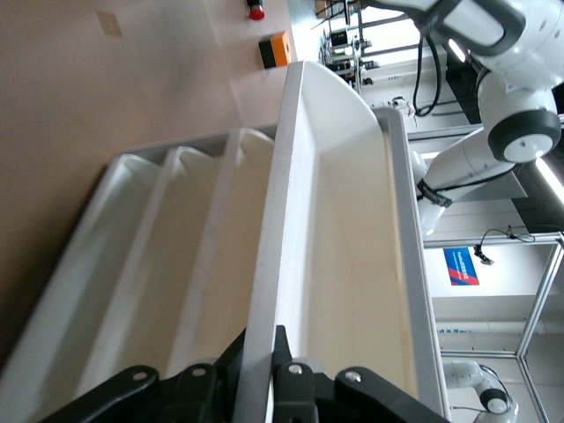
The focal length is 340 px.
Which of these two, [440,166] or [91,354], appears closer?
[91,354]

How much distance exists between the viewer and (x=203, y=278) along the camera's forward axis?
0.706ft

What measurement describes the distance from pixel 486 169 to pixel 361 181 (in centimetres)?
47.6

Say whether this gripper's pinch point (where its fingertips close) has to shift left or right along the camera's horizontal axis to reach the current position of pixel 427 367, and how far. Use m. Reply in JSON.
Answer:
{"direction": "right", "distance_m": 0.080}

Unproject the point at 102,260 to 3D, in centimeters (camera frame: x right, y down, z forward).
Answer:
(-16.1, 4.0, 30.0)

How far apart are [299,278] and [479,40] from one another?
0.365 metres

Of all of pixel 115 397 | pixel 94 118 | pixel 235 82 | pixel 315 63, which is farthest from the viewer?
pixel 235 82

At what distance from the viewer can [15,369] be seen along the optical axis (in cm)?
23.4

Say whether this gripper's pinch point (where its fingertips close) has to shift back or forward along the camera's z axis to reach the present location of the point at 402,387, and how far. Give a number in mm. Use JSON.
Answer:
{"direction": "forward", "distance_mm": 46}

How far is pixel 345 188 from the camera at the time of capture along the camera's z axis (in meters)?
0.301

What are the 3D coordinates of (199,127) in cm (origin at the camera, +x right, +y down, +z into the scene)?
(-13.6, -14.1, 54.4)

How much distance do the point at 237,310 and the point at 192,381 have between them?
121 millimetres

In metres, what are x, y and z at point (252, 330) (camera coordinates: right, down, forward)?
(-0.013, 0.046, 0.136)

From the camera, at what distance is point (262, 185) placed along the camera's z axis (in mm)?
295

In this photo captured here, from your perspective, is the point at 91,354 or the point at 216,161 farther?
the point at 216,161

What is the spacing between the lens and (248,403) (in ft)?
0.393

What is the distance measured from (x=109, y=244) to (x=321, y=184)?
19.8 cm

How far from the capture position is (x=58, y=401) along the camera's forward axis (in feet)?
0.797

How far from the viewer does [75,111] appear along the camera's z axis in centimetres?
31.6

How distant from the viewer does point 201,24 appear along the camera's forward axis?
0.578m

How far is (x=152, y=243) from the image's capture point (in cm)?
27.1

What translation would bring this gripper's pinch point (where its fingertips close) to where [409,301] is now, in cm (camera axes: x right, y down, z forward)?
(7.8, -1.5, 2.0)

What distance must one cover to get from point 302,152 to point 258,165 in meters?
0.048

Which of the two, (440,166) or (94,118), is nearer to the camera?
(94,118)

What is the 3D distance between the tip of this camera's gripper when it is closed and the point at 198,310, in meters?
0.057

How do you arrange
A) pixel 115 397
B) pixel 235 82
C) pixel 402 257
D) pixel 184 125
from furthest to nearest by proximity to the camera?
pixel 235 82 > pixel 184 125 > pixel 402 257 > pixel 115 397

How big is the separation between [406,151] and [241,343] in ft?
0.608
